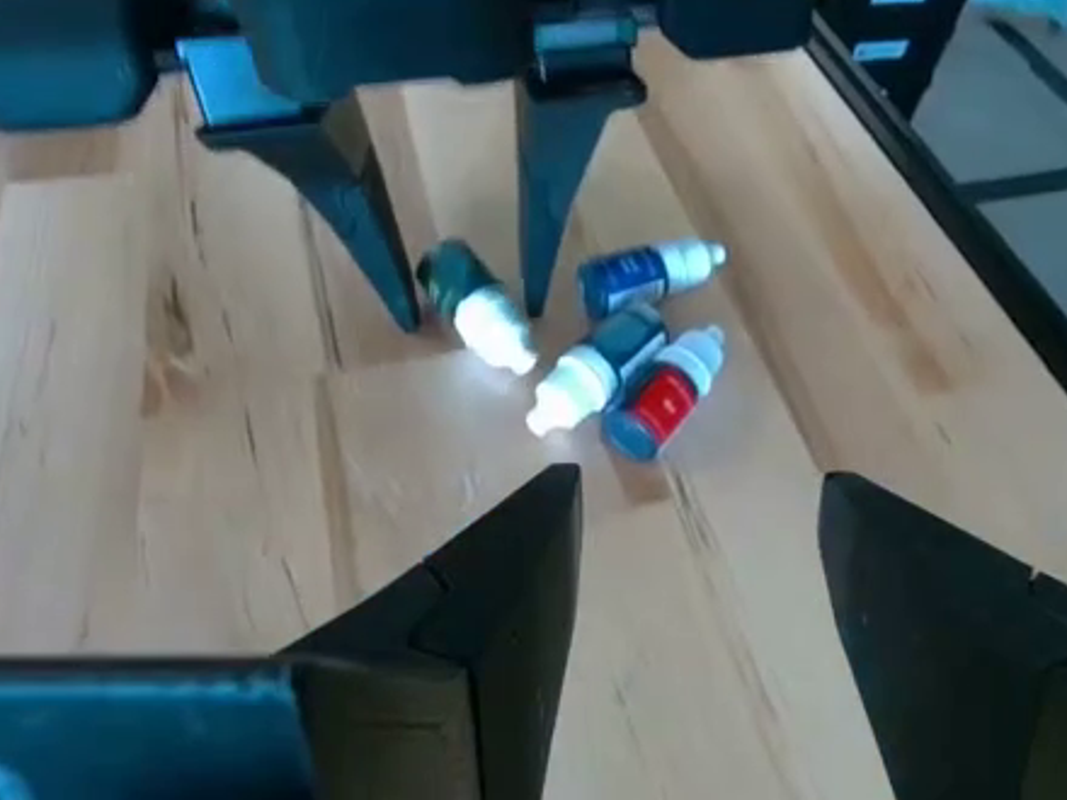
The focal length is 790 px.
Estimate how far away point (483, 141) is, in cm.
30.5
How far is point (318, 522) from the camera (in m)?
0.200
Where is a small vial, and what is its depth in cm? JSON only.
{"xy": [471, 301], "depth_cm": 22.9}
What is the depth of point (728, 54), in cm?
18.9
